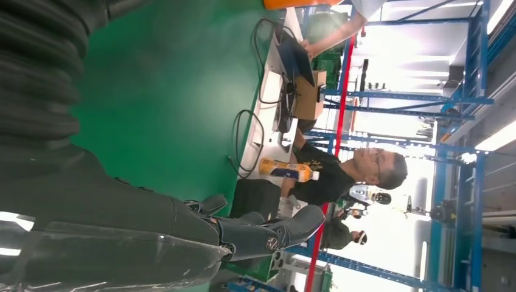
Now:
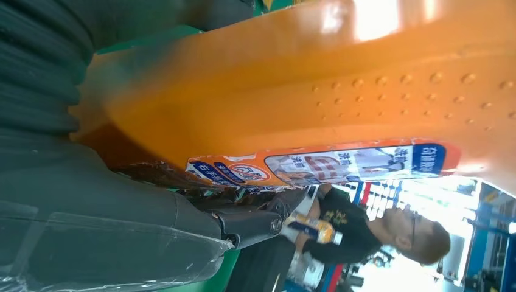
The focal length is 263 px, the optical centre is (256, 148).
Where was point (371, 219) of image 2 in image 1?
[342, 162]
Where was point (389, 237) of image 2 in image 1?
[359, 176]
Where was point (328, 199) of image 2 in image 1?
[303, 151]
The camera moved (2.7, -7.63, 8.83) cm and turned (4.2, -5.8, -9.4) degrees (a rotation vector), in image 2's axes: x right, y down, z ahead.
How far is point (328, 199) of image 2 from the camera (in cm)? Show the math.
In image 1: (303, 151)
Lens distortion: small
Corrected for the turn = (303, 151) rotated by (-4.2, 5.8, 9.4) degrees = (328, 181)
Disparity in y = 181 - 199 = -18 px
Pixels from centre = 181 - 148 = 33 px
Depth = (focal length × move down - pixels from centre × move ahead) / disparity = (263 × (-7.63) - 33 × 8.83) / (-18) = (-2006.69 - 291.39) / (-18) = -2298.08 / (-18) = 127.7 cm
